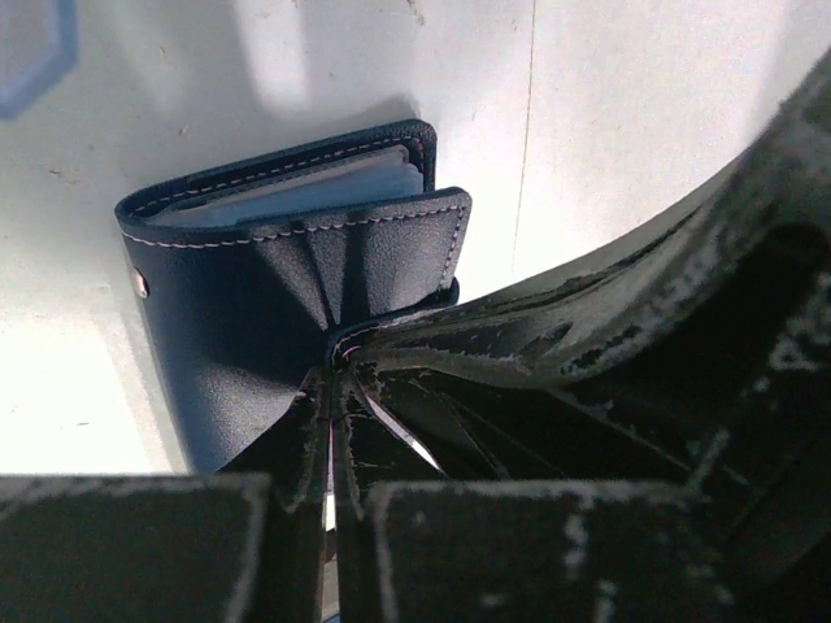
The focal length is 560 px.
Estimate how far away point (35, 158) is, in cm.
10.3
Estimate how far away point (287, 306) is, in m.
0.130
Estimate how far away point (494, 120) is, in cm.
14.0
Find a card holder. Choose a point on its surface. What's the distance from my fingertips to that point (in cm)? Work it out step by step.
Where the fingertips would meet: at (332, 384), depth: about 14.9 cm
Card holder: at (260, 284), depth: about 12.3 cm
Forward = object depth - fingertip depth = 12.3 - 14.9 = -2.6 cm
Right of the fingertips: about -1.6 cm
Down from the fingertips: about -2.5 cm
Total distance = sqrt(forward^2 + right^2 + down^2) = sqrt((-2.6)^2 + (-1.6)^2 + (-2.5)^2) = 3.9 cm
